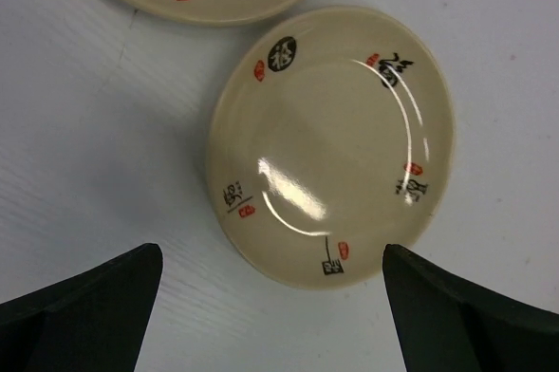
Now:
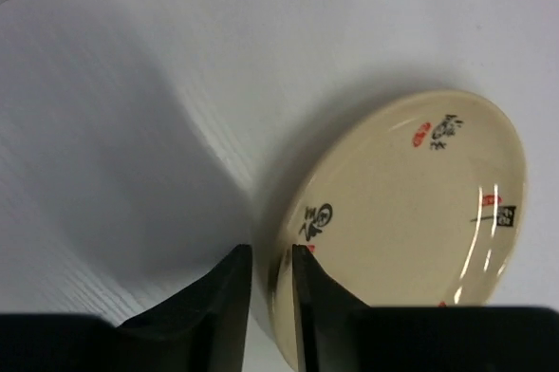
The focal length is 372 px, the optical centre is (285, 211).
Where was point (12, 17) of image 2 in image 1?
out of view
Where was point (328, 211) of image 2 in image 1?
moved
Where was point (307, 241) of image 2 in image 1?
moved
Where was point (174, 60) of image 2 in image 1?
out of view
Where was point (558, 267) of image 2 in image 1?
out of view
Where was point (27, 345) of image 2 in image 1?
on the gripper
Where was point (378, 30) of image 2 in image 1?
out of view
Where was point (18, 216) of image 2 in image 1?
out of view
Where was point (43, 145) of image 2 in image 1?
out of view
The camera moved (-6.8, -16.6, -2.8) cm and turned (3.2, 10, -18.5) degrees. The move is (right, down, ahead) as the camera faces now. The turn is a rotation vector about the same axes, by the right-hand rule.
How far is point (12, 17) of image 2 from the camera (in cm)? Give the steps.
Same point in image 1: out of view, so can't triangulate
Depth ≈ 9.6 cm
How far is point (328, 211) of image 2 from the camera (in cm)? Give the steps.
Same point in image 1: it moved, so can't triangulate
Depth ≈ 15.5 cm
